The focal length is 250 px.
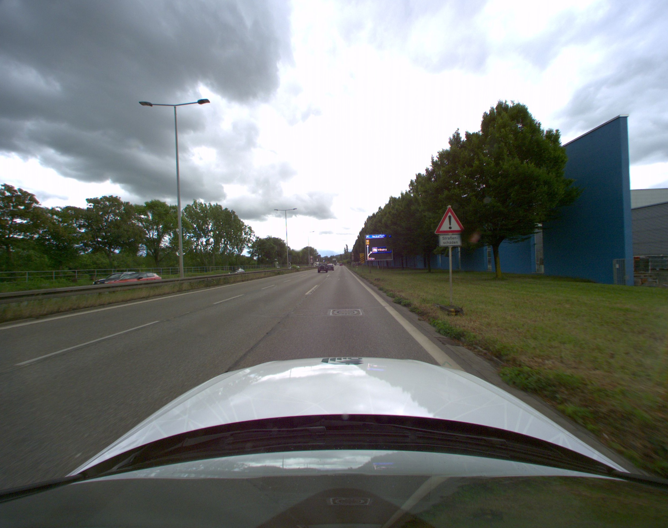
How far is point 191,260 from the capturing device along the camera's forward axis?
62.4 metres

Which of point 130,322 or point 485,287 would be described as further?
point 485,287

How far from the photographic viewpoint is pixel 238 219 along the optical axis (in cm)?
7068

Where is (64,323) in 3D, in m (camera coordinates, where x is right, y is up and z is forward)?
(-7.46, -1.62, 6.80)

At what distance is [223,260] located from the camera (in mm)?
67004

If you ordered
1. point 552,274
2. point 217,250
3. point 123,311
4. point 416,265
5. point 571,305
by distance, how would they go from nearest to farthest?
point 571,305 → point 123,311 → point 552,274 → point 416,265 → point 217,250

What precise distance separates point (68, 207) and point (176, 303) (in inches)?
1432

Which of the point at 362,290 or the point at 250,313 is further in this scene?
the point at 362,290

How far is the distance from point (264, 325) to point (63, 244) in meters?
38.9

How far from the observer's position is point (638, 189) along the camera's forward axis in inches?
1622

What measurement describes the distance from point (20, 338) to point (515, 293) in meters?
13.7

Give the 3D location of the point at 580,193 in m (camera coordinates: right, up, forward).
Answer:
(14.15, 3.99, 14.63)

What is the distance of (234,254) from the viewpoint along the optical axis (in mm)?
69949

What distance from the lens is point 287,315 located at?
7.41m

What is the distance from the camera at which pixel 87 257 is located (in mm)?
33979

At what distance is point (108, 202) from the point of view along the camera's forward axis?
34.0 meters

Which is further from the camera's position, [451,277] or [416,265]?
[416,265]

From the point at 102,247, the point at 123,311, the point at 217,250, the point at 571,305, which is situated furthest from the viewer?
the point at 217,250

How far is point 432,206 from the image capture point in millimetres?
17227

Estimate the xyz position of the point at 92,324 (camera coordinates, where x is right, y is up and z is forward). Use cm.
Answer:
(-639, -160, 649)

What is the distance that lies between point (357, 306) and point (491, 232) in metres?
9.72

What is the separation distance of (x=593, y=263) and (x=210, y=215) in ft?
210

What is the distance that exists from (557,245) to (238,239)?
226 ft
